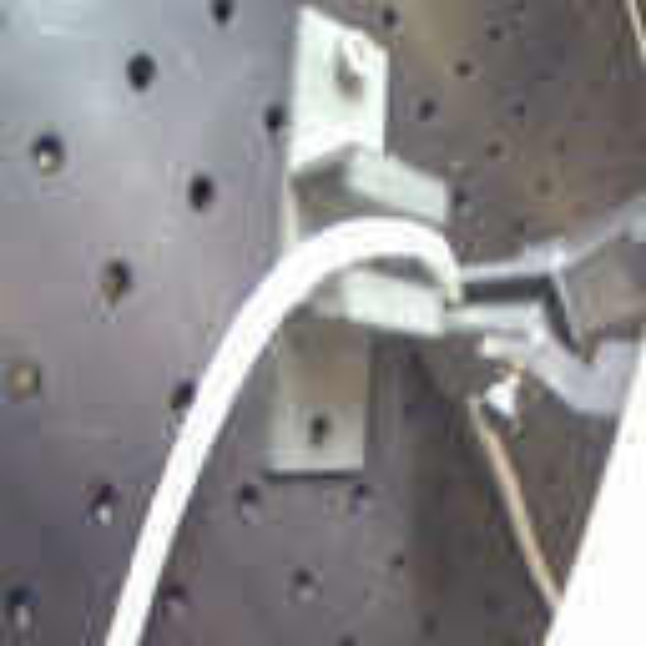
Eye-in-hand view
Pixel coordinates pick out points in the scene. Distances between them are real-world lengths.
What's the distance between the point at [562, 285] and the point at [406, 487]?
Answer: 6.5 cm
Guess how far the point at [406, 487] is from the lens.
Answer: 15.0 cm
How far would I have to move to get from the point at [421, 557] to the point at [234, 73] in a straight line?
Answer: 11.6 cm
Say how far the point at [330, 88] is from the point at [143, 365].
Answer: 6.8 cm
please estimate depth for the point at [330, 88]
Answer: 12.8 cm
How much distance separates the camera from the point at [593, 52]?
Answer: 22.7 cm
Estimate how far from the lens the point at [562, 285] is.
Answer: 11.0 cm
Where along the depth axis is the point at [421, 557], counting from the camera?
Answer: 15.5 cm
